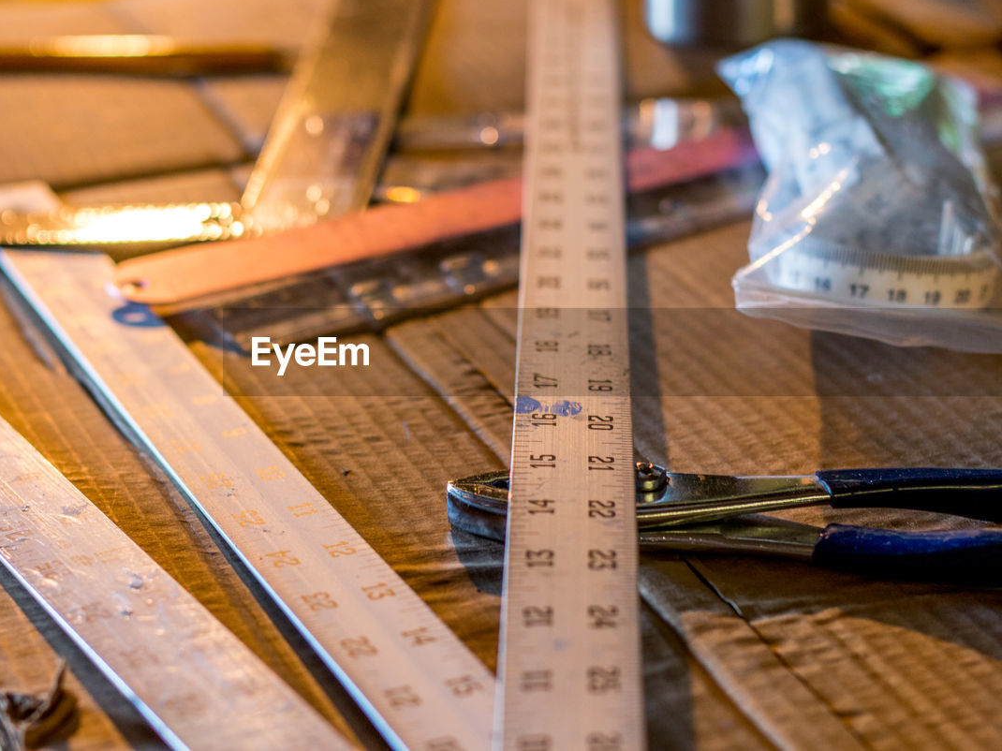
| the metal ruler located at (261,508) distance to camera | 511 mm. |
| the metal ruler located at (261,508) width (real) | 34 mm. |
